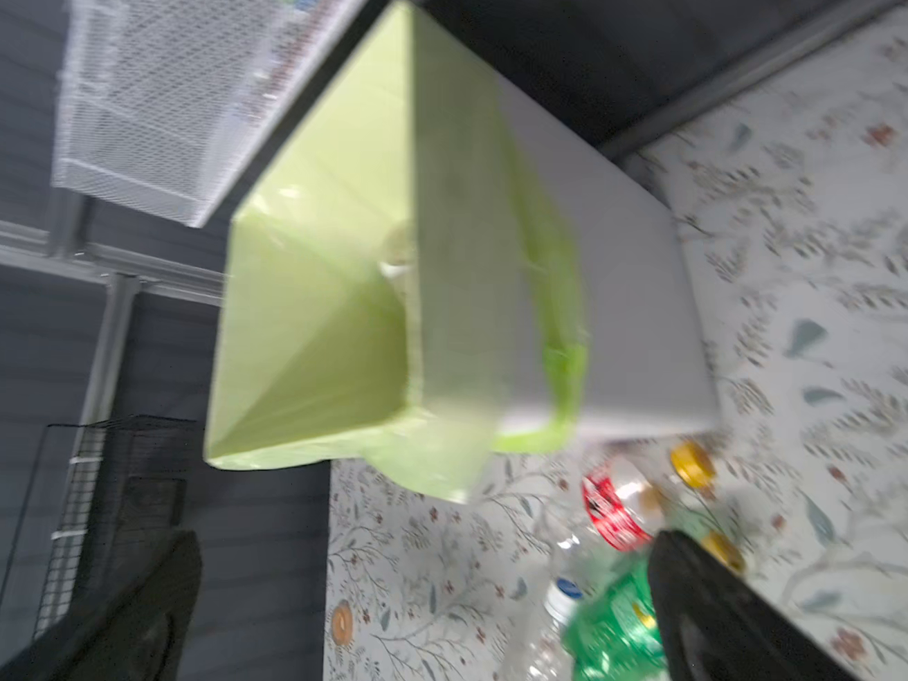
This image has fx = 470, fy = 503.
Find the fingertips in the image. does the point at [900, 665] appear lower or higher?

Lower

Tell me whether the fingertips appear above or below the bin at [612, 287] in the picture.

Below

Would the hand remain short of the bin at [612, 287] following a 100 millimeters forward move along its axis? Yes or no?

Yes

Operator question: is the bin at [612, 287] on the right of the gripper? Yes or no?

Yes

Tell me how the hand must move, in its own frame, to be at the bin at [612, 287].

Right: 126 millimeters, down: 49 millimeters, forward: 210 millimeters

